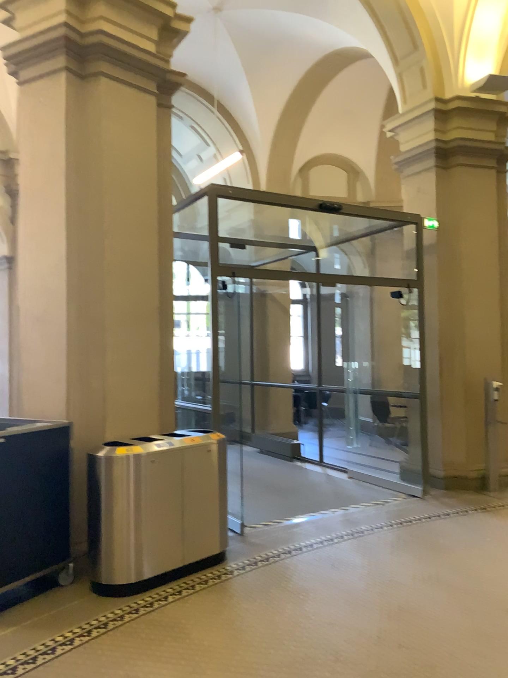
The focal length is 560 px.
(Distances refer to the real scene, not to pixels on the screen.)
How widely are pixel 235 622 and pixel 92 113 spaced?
3.94m

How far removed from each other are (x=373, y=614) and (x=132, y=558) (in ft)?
5.46

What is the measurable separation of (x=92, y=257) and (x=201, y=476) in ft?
6.36

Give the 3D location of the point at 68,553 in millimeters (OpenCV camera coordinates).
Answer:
(-1379, 1661, 4227)

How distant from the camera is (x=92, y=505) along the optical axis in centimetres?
445

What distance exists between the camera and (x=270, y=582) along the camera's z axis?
13.3ft

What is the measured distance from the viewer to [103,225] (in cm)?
457

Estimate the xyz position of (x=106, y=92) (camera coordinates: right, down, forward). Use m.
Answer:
(-1.23, -2.00, 4.73)

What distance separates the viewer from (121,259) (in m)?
4.70

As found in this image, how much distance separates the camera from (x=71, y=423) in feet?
14.4

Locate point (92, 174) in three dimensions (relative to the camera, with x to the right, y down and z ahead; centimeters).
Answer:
(-129, -126, 455)

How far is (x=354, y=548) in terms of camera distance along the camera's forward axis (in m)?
4.73

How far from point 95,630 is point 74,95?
3944mm

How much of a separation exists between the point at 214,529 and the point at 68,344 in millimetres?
1888

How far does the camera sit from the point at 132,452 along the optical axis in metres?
3.99

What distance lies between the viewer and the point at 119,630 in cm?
341

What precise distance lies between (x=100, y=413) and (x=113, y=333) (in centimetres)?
65

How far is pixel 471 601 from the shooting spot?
3.74 m
